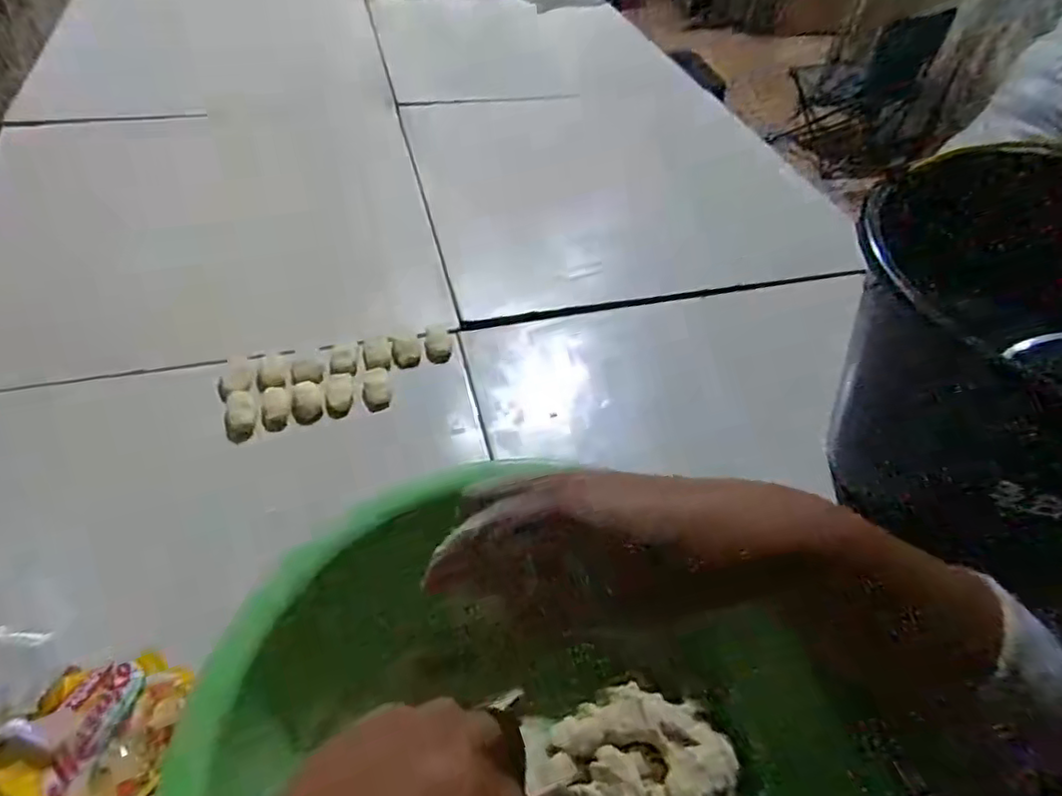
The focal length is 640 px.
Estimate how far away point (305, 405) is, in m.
0.517
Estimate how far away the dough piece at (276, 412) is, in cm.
51.6
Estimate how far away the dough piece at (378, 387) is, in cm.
54.2
